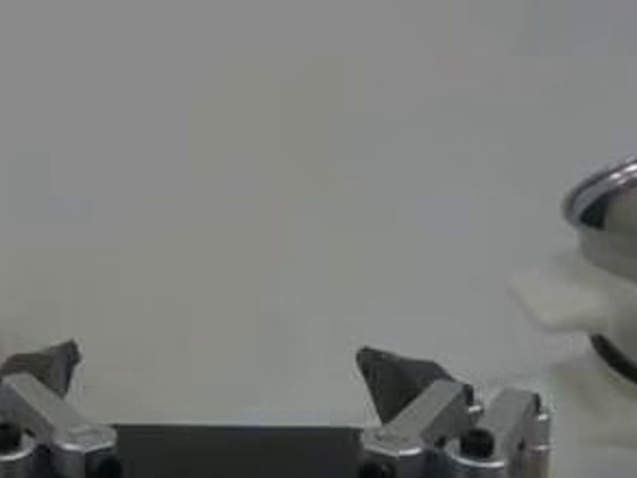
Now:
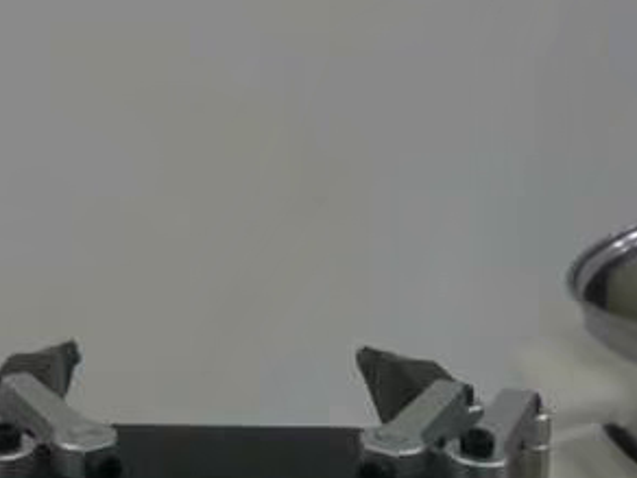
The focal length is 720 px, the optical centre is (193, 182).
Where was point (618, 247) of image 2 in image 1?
[616, 179]
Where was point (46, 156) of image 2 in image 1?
[57, 100]
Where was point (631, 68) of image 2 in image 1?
out of view
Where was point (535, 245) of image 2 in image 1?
[539, 187]
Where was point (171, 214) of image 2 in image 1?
[179, 157]
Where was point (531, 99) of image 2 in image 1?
[538, 41]
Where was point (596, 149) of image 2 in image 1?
[602, 92]
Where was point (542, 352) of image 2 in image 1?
[537, 274]
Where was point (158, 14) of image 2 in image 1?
out of view
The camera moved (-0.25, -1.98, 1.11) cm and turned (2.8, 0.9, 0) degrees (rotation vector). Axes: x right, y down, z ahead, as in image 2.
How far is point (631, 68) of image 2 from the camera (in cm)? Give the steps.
In image 1: out of view, so can't triangulate
Depth by eye ~ 61.8 cm
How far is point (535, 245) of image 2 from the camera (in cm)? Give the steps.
In image 1: (539, 187)
Lens distortion: small
With the camera's turn undone = (539, 187) rotated by (-2.8, -0.9, 0) degrees = (526, 222)
Parallax in y = 222 - 245 = -23 px
Pixels from centre = 222 - 182 = 40 px
Depth = (focal length * move down - pixels from centre * move ahead) / parallax = (720 * (-1.98) - 40 * 1.11) / (-23) = (-1425.6 - 44.4) / (-23) = -1470 / (-23) = 63.9 cm
